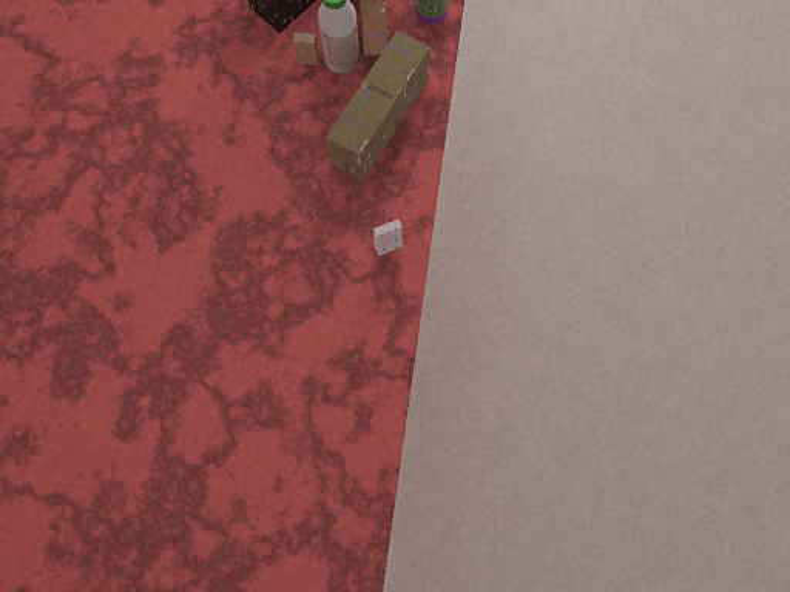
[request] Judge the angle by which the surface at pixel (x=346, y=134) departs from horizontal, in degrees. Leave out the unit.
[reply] 0
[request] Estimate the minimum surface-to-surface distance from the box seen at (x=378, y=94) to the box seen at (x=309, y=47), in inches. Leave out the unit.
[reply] 4
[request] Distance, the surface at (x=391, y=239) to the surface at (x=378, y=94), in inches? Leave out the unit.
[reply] 7
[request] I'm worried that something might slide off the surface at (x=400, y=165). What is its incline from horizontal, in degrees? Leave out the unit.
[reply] 0
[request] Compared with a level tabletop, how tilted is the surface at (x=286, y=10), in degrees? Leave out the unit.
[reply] 90
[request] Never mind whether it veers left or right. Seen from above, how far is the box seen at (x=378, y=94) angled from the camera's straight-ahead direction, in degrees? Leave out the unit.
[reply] 32
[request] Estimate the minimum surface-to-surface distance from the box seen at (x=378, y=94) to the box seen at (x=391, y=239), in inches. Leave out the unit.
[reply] 4
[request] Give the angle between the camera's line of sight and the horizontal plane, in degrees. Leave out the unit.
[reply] 75
